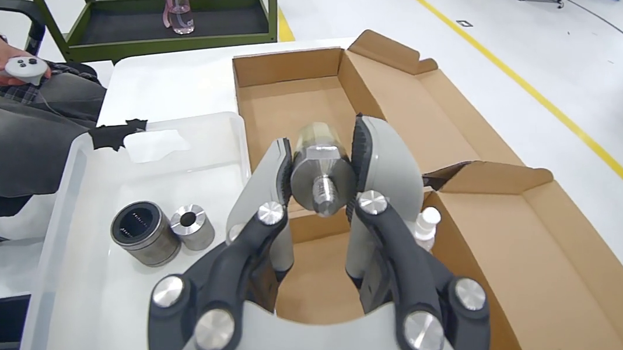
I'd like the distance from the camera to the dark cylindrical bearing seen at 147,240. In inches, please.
~11.3 inches.

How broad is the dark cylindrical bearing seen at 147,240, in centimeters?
~5.0 centimeters.

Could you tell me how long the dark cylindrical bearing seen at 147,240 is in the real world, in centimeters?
~8.1 centimeters.

